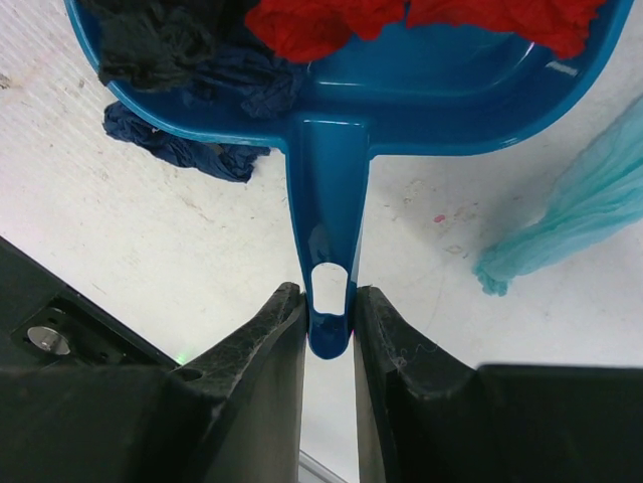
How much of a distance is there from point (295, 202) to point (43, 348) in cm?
30.3

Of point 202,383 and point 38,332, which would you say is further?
point 38,332

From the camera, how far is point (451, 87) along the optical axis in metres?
0.117

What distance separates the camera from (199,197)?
22.1 centimetres

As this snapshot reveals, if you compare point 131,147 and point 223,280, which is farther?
point 223,280

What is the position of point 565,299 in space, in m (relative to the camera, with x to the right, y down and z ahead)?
(0.128, 0.030, 0.222)

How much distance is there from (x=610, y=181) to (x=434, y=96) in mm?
94

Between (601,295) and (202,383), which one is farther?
(601,295)

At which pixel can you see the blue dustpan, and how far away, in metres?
(439, 101), 0.116 metres

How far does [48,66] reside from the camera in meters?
0.190

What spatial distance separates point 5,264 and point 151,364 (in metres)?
0.113

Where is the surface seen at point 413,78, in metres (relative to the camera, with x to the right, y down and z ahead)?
(0.026, -0.045, 0.121)

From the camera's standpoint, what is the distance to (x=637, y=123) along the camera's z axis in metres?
0.154

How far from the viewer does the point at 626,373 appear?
0.033m

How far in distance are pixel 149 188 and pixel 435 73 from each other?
0.518 ft

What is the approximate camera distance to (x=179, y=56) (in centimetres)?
9.1

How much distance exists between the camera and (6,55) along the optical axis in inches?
7.48

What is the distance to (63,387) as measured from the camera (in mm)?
33
